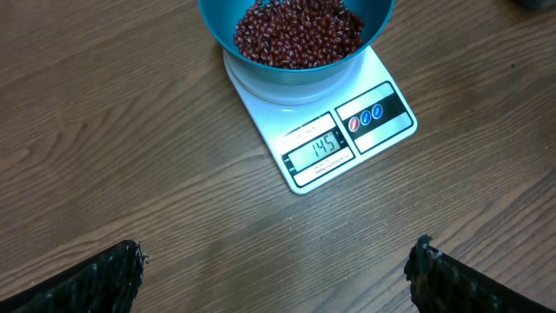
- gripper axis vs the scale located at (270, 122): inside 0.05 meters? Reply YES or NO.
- YES.
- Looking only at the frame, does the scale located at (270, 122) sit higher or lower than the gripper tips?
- Higher.
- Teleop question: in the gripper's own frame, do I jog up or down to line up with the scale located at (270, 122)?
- Down.
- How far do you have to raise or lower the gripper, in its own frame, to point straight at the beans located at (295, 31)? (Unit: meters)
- Up: 0.061 meters.
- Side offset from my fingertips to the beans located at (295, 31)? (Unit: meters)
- Right: 0.016 meters.
